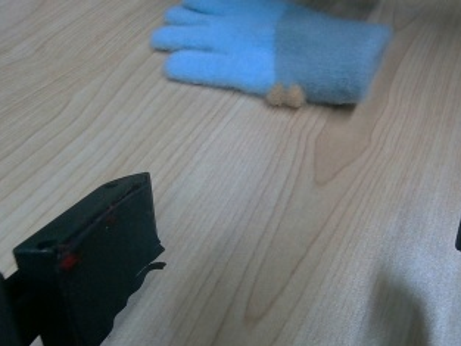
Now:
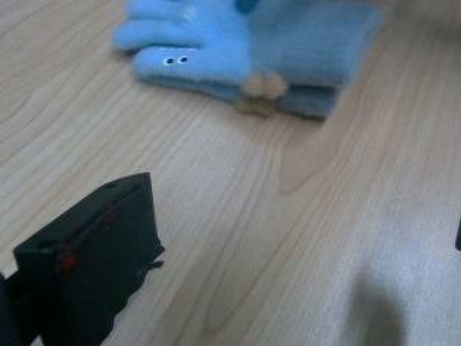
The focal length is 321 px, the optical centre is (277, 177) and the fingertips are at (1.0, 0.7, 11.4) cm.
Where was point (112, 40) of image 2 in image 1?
[146, 43]
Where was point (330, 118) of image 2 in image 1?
[361, 108]
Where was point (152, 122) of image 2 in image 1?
[186, 119]
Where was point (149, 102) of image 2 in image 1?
[182, 99]
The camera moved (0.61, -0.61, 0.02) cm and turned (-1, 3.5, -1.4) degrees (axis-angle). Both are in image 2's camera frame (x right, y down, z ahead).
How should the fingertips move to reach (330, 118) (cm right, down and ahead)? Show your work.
In image 1: (361, 108)
Lens distortion: small
Without the rotation = (361, 108) rotated by (1, -3.5, 1.4) degrees = (342, 105)
Shift in y = 105 - 118 = -13 px
Pixels from centre = 105 - 177 = -72 px
Depth = (focal length × move down - pixels from centre × move ahead) / shift = (321 × (-0.61) - (-72) × 0.02) / (-13) = (-195.81 - (-1.44)) / (-13) = -194.37 / (-13) = 15.0 cm
Right of the camera = (x - centre x) × depth / focal length = (330 - 277) × 15.0 / 321 = 2.5 cm
Down from the camera = (y - centre y) × depth / focal length = (118 - 177) × 15.0 / 321 = -2.8 cm
Offset = (right, down, depth) - fingertips = (2.5, -2.8, 15.0) - (1.0, 0.7, 11.4) = (1.5, -3.5, 3.6) cm
Between the fingers? no
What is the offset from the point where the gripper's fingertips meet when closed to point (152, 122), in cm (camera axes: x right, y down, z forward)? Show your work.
In image 1: (186, 119)
Lens distortion: small
Without the rotation = (186, 119) rotated by (1, -3.5, 1.4) degrees = (166, 110)
Shift in x = 166 - 152 = 14 px
Pixels from centre = 166 - 277 = -111 px
Depth = (focal length × move right - pixels from centre × move ahead) / shift = (321 × 0.61 - (-111) × 0.02) / 14 = (195.81 - (-2.22)) / 14 = 198.03 / 14 = 14.1 cm
Right of the camera = (x - centre x) × depth / focal length = (152 - 277) × 14.1 / 321 = -5.5 cm
Down from the camera = (y - centre y) × depth / focal length = (122 - 177) × 14.1 / 321 = -2.4 cm
Offset = (right, down, depth) - fingertips = (-5.5, -2.4, 14.1) - (1.0, 0.7, 11.4) = (-6.5, -3.1, 2.7) cm
Between the fingers? no
